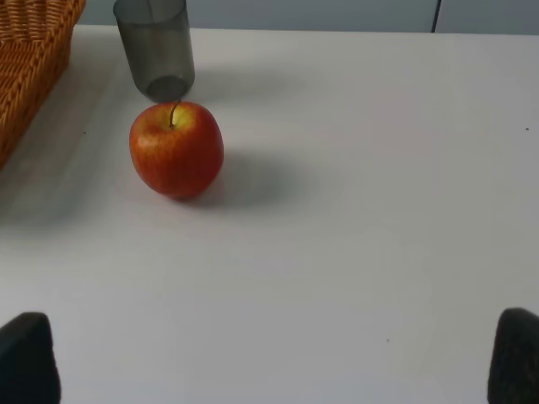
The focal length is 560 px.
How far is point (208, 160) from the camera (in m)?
0.457
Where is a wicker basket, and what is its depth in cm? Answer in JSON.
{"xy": [13, 28], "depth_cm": 64.1}
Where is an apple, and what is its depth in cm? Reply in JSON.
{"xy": [176, 139], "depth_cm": 44.0}
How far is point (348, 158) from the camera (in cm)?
51.1
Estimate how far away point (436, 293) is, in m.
0.413
